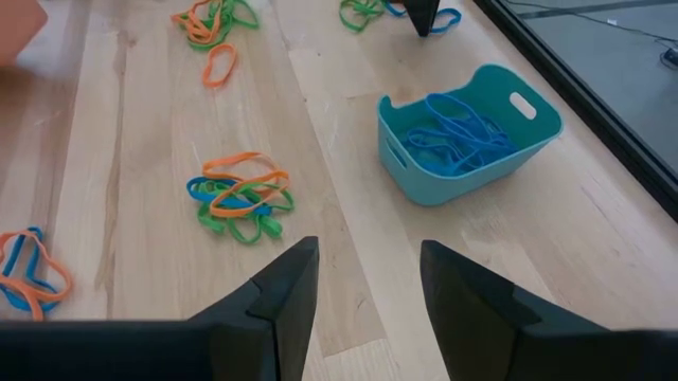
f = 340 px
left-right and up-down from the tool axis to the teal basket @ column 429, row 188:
Right: 6.1 cm and down: 3.9 cm
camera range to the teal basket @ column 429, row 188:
27.6 cm
